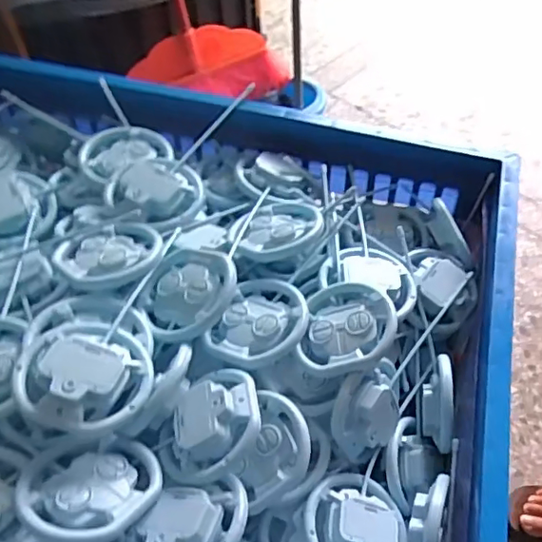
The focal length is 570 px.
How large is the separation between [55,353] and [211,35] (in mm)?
1042

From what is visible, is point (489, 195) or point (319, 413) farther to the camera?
point (489, 195)

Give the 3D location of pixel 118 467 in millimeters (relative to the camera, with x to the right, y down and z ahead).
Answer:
(-127, 170, 492)

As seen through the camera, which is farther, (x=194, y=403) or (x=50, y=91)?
(x=50, y=91)

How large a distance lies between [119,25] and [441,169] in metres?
0.862

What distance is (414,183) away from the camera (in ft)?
2.587

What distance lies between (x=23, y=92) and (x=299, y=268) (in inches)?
19.10

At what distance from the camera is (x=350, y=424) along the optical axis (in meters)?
0.534

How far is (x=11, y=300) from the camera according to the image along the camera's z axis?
623 millimetres

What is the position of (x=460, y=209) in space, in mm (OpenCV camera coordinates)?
(270, -84, 782)

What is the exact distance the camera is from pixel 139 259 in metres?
0.612

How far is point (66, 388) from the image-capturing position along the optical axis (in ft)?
1.565

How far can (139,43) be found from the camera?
1.362 m

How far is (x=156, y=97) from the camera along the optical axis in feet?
2.708

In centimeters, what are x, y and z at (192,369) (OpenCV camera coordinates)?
(-7.4, 10.0, 57.0)

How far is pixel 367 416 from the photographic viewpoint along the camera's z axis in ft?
1.748

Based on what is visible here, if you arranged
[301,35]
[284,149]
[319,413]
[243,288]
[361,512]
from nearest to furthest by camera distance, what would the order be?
[361,512]
[319,413]
[243,288]
[284,149]
[301,35]

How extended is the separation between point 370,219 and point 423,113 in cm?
85.1

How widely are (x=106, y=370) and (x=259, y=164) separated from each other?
37.3cm

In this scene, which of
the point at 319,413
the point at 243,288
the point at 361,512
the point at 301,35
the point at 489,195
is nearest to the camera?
the point at 361,512

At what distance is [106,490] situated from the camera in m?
0.469

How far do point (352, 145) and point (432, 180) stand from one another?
12.0cm
